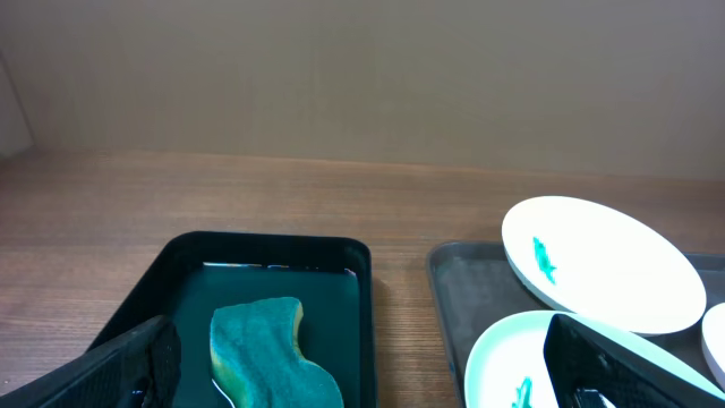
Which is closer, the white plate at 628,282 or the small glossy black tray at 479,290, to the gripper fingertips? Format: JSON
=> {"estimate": "small glossy black tray"}
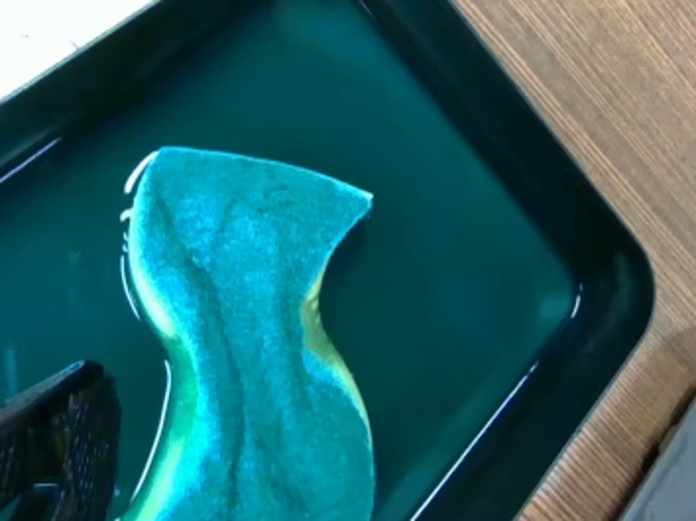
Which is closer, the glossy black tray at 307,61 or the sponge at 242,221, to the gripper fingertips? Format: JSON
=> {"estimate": "sponge"}
